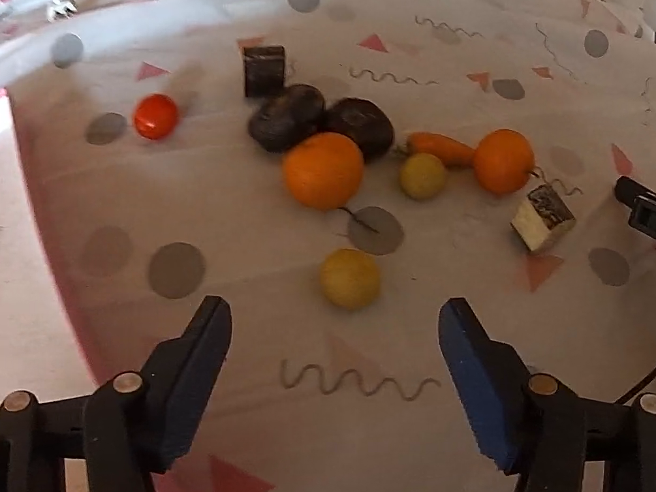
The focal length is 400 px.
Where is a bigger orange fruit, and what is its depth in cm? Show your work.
Position in the image: (324, 168)
Edge pixels: (282, 171), (363, 171)
Size in the image = 363 − 282 = 81 px
True size ≈ 4.0 cm
Distance from the camera = focal length × true size / size in the image = 400 × 4.0 / 81 = 19.8 cm
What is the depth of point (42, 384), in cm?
13.4
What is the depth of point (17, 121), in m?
0.211
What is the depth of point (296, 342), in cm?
16.7
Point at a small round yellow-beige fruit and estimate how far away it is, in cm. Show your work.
Position in the image: (349, 276)
Edge pixels: (350, 248), (350, 310)
Size in the image = 310 − 248 = 62 px
True size ≈ 2.8 cm
Distance from the camera = focal length × true size / size in the image = 400 × 2.8 / 62 = 18.1 cm
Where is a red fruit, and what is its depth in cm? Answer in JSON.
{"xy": [157, 115], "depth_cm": 22.0}
